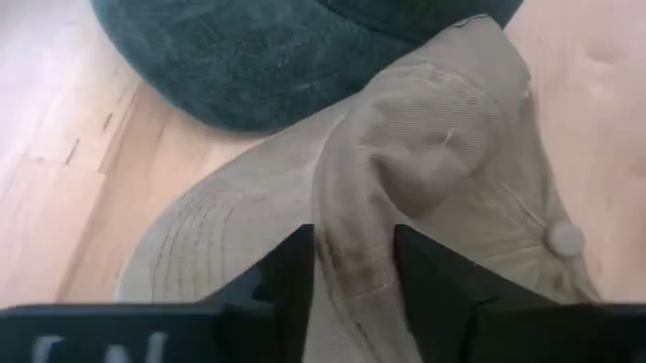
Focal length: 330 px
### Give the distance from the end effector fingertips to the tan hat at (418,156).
3.6cm

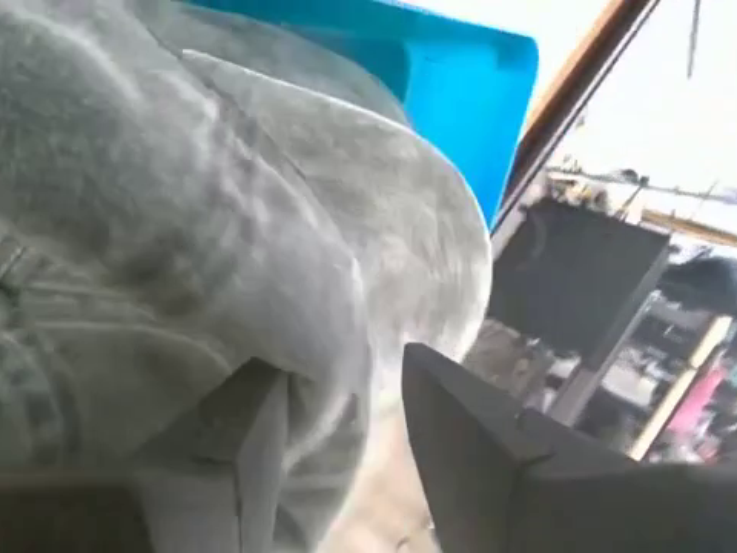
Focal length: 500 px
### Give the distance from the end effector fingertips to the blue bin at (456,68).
19.8cm

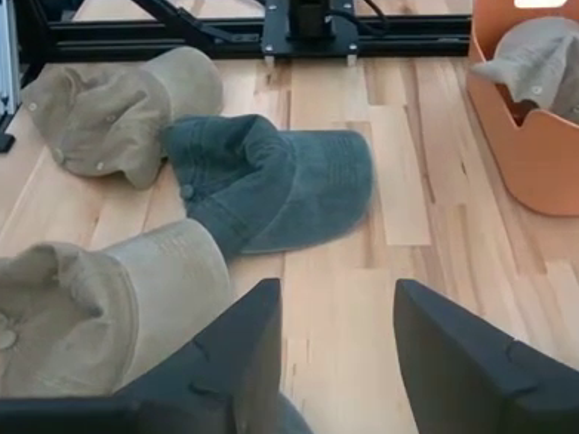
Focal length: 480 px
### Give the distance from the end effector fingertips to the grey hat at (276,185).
31.6cm

